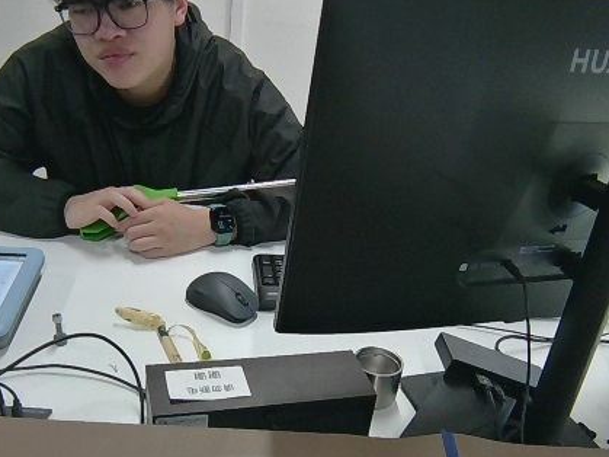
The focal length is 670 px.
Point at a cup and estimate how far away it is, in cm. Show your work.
Position in the image: (382, 366)
Endpoints: (374, 346), (394, 401)
Size in the image = √((394 − 374)² + (401 − 346)²) = 59 px
True size ≈ 6.7 cm
Distance from the camera = focal length × true size / size in the image = 670 × 6.7 / 59 = 76.1 cm
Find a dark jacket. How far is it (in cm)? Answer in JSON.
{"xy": [224, 128], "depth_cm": 111.2}
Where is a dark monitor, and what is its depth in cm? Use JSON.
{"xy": [467, 102], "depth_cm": 53.9}
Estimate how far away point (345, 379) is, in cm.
70.5
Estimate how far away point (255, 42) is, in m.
2.19
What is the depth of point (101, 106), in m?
1.06
